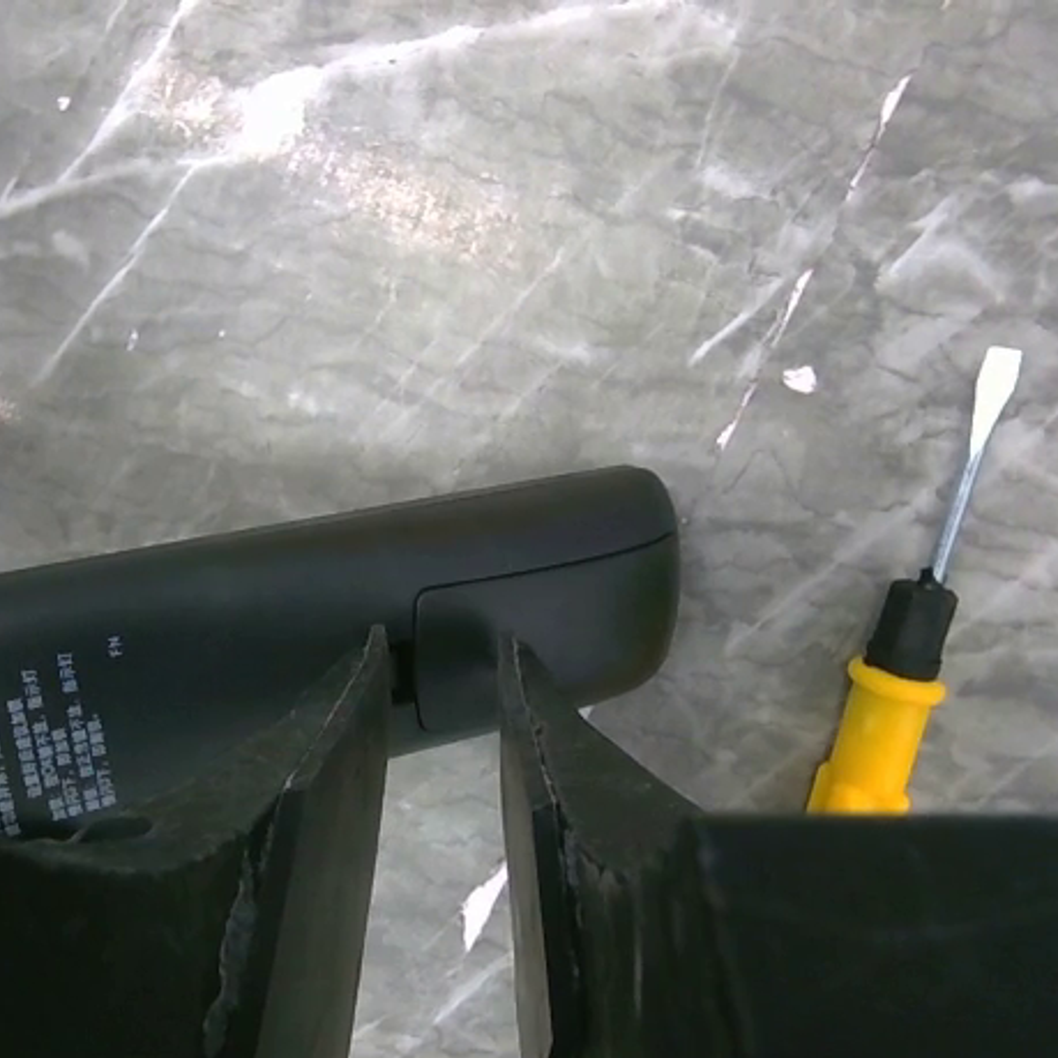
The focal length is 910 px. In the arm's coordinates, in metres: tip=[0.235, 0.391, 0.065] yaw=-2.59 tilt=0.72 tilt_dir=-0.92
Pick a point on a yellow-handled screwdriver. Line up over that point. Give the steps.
Yellow-handled screwdriver: at (900, 692)
Where the gripper would land: (443, 655)
Offset right in the picture ≈ 0.089 m
Offset up in the picture ≈ -0.016 m
Picture right, in the arm's axes = (cos(yaw), sin(yaw)) = (cos(-2.59), sin(-2.59)) = (-0.852, -0.524)
Picture up, in the arm's axes = (-sin(yaw), cos(yaw)) = (0.524, -0.852)
Move = offset right × picture right + offset up × picture up = 0.089 × (-0.852, -0.524) + (-0.016) × (0.524, -0.852) = (-0.084, -0.033) m
Target = tip + move = (0.235, 0.391) + (-0.084, -0.033) = (0.151, 0.358) m
Length of the move = √((-0.084)² + (-0.033)²) = 0.090 m
Lined up already (within 0.02 m)? 0.090 ≥ 0.02, so no
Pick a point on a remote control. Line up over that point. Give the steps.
Remote control: at (134, 635)
Where the gripper would land: (443, 655)
Offset right in the picture ≈ -0.043 m
Offset up in the picture ≈ 0.008 m
Picture right, in the arm's axes = (cos(yaw), sin(yaw)) = (cos(-2.59), sin(-2.59)) = (-0.852, -0.524)
Picture up, in the arm's axes = (-sin(yaw), cos(yaw)) = (0.524, -0.852)
Move = offset right × picture right + offset up × picture up = -0.043 × (-0.852, -0.524) + 0.008 × (0.524, -0.852) = (0.041, 0.016) m
Target = tip + move = (0.235, 0.391) + (0.041, 0.016) = (0.276, 0.407) m
Length of the move = √(0.041² + 0.016²) = 0.044 m
Lined up already (within 0.02 m)? 0.044 ≥ 0.02, so no
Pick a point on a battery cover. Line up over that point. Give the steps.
Battery cover: at (561, 600)
Where the gripper would land: (443, 655)
Offset right in the picture ≈ 0.019 m
Offset up in the picture ≈ 0.007 m
Picture right, in the arm's axes = (cos(yaw), sin(yaw)) = (cos(-2.59), sin(-2.59)) = (-0.852, -0.524)
Picture up, in the arm's axes = (-sin(yaw), cos(yaw)) = (0.524, -0.852)
Move = offset right × picture right + offset up × picture up = 0.019 × (-0.852, -0.524) + 0.007 × (0.524, -0.852) = (-0.013, -0.016) m
Target = tip + move = (0.235, 0.391) + (-0.013, -0.016) = (0.222, 0.375) m
Length of the move = √((-0.013)² + (-0.016)²) = 0.021 m
Lined up already (within 0.02 m)? 0.021 ≥ 0.02, so no
